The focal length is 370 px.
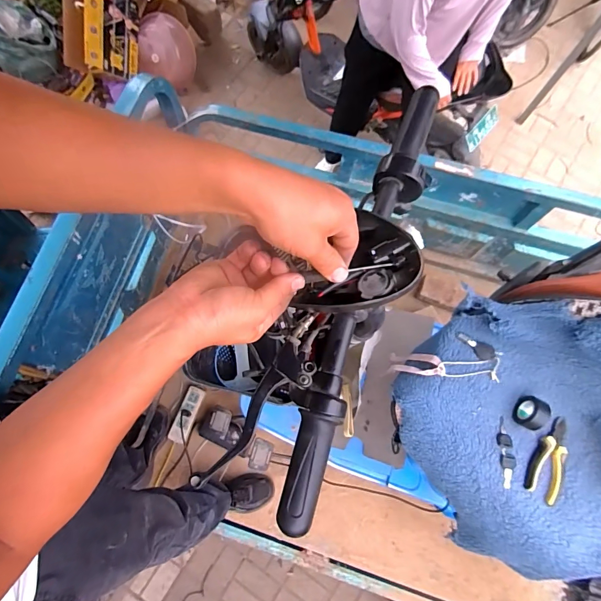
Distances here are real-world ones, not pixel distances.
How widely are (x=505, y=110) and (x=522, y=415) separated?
223.1cm

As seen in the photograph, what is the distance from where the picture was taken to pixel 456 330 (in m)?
0.752

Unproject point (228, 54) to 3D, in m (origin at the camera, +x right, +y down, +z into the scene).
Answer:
(-0.454, -1.497, 2.353)

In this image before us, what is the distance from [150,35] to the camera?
2054mm

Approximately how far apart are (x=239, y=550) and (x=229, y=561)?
59 mm

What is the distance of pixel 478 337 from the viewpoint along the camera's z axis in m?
0.742

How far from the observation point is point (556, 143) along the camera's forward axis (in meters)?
2.265

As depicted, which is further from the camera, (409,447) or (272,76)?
(272,76)

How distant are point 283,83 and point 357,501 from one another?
227.7 cm

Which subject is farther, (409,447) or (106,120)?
(409,447)

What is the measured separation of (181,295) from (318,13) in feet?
9.060

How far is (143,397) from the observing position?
0.293m

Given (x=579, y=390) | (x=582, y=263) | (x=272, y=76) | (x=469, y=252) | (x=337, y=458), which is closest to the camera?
(x=582, y=263)

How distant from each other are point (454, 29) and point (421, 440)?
4.312 ft

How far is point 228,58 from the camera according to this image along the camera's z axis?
236.3 centimetres

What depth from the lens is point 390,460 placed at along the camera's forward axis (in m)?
1.026

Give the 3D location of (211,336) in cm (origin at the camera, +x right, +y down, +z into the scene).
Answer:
(-7.4, 3.0, 30.2)

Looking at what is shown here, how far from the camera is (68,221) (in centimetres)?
75.3

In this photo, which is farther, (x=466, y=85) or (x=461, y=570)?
(x=466, y=85)

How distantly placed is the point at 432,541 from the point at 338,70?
2098 mm

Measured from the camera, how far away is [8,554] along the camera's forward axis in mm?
243

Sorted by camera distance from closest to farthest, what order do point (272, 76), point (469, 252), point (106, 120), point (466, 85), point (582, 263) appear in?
point (106, 120), point (582, 263), point (469, 252), point (466, 85), point (272, 76)

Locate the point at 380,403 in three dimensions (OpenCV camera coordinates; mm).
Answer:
(224, 298, 1085)
